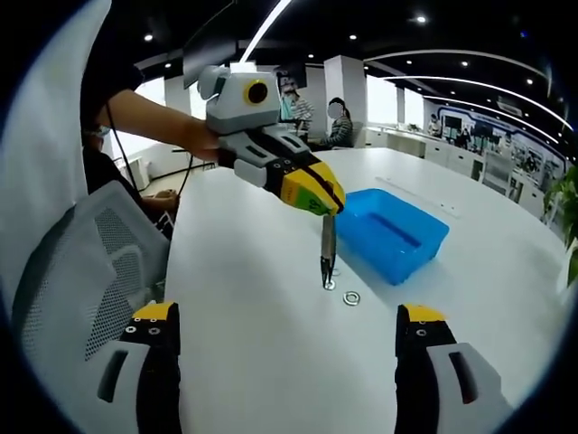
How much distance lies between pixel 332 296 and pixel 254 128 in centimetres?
20.4

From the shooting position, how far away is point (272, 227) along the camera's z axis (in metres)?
0.334

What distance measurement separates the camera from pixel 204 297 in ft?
0.661

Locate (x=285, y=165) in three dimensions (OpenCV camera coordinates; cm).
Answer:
(-0.3, -4.6, 15.6)

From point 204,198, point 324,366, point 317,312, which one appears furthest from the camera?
point 204,198

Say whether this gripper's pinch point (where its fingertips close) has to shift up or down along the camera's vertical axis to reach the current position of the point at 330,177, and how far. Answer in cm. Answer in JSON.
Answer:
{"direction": "up", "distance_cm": 9.9}

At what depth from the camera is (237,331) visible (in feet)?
0.540

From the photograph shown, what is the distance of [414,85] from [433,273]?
7021 mm

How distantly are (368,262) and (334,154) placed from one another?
0.739 meters

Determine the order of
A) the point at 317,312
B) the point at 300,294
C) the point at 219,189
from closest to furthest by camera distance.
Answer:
the point at 317,312 → the point at 300,294 → the point at 219,189

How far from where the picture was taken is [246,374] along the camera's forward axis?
12.4cm

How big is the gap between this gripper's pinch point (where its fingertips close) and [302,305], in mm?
74

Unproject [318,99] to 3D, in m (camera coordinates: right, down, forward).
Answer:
(0.722, -3.064, 4.109)

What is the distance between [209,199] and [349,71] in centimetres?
456.7

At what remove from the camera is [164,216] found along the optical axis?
2.554 ft

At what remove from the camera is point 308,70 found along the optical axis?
369.4cm

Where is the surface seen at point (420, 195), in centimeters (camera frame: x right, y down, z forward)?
(35.1, -6.8, 42.4)

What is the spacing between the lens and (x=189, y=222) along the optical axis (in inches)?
14.33

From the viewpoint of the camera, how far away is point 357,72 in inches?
128.30

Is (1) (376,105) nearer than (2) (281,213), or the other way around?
(2) (281,213)

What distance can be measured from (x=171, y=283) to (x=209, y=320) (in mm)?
91

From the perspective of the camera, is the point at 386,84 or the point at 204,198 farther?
the point at 386,84

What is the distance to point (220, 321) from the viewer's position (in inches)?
6.86

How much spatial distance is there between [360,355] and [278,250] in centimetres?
18.2

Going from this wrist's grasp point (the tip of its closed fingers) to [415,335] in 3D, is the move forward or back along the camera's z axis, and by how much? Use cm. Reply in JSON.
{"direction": "back", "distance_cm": 6.3}

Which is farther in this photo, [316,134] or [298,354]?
[316,134]

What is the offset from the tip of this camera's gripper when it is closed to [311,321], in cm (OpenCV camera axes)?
(1.8, 4.0, 4.8)
